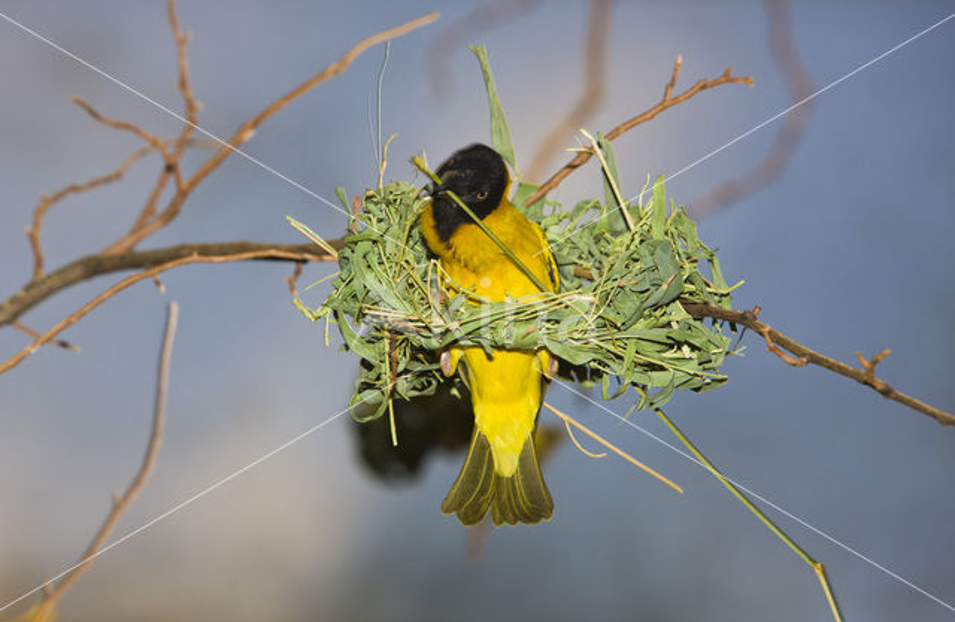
Physically, the yellow bird seen at (503, 369) is about 135 millimeters in length.
In the real world, the longest dimension of the thin twig seen at (252, 129) is about 134 millimeters.
Physically, the woven nest is about 144 millimeters in length.
The camera is separated from the thin twig seen at (252, 129) by 312 millimeters.
